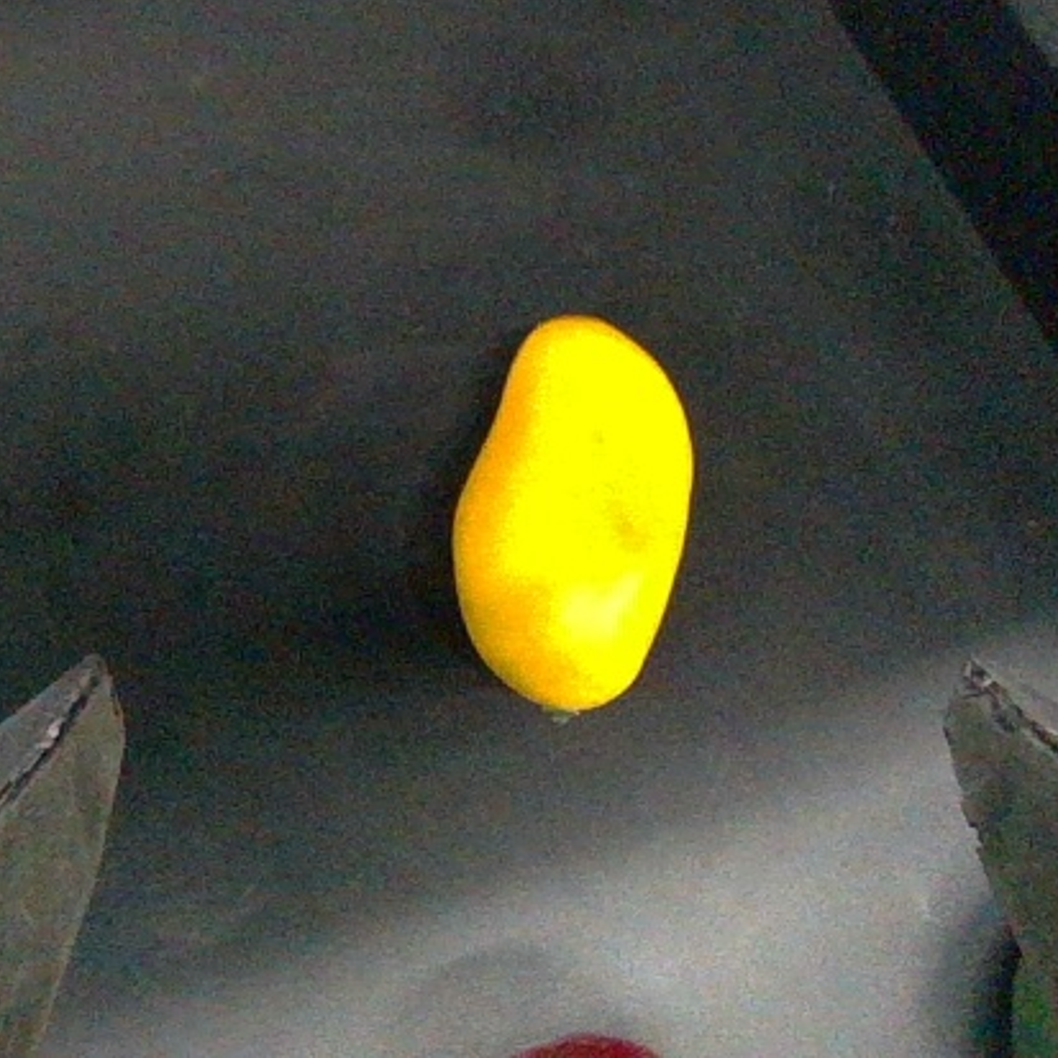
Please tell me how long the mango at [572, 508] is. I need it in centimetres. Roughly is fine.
11 centimeters
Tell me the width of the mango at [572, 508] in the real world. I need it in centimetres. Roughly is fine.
6 centimeters
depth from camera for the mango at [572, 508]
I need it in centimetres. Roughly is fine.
27 centimeters
